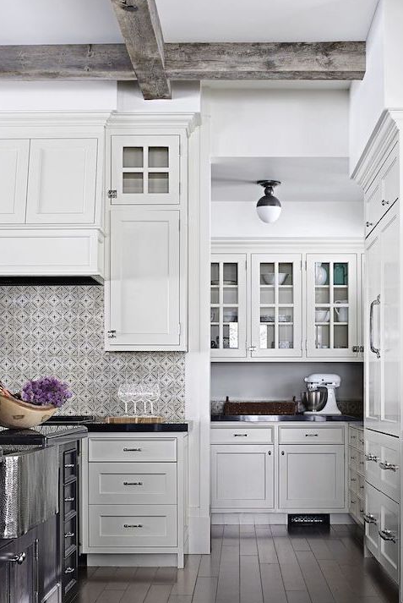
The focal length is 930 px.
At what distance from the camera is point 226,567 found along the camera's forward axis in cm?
534

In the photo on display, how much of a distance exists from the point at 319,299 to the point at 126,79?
3.11m

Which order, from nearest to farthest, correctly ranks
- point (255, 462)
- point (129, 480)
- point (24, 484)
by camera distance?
point (24, 484) → point (129, 480) → point (255, 462)

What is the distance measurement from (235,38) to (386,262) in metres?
1.57

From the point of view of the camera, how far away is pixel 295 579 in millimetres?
4984

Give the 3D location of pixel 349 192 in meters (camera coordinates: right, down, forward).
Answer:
(1.19, -0.88, 7.54)

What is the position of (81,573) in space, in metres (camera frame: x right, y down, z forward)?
(-0.68, 1.54, 5.20)

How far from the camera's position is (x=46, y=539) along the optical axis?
3.85 metres

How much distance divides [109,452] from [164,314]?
3.18ft

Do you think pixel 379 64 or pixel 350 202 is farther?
pixel 350 202

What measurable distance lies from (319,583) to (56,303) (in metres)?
2.43

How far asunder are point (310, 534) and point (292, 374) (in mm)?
1897

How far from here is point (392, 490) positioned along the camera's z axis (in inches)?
190

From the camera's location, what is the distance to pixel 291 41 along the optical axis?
5.48 metres

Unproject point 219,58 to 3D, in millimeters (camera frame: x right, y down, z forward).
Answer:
(103, -1424, 5470)

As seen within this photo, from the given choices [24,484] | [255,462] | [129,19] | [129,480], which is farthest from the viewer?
[255,462]

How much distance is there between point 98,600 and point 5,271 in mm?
2108

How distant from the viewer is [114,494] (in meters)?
5.37

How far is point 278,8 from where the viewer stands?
4936mm

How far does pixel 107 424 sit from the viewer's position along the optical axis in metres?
5.41

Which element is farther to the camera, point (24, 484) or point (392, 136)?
point (392, 136)

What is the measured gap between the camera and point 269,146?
623cm
